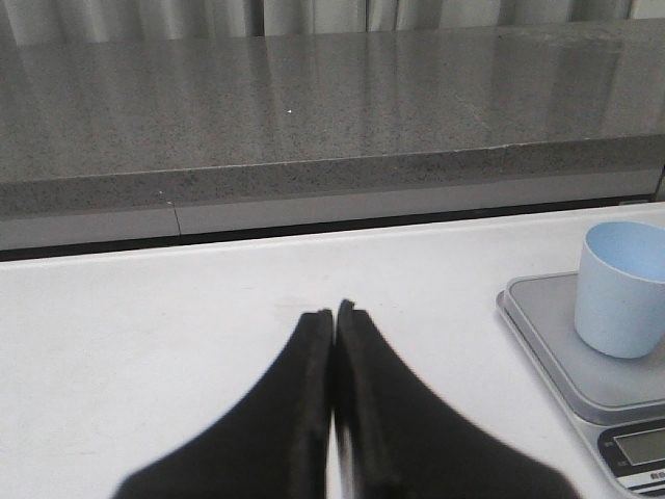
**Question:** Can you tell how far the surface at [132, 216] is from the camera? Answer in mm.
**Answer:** 564 mm.

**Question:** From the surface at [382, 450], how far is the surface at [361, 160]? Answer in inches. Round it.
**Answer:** 20 in.

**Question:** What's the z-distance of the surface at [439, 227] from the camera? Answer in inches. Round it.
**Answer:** 24 in.

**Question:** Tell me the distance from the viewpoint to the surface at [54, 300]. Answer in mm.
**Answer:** 509 mm.

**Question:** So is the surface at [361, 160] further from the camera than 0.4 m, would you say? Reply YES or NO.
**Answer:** YES.

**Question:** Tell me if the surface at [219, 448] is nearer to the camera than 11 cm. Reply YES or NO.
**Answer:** YES.

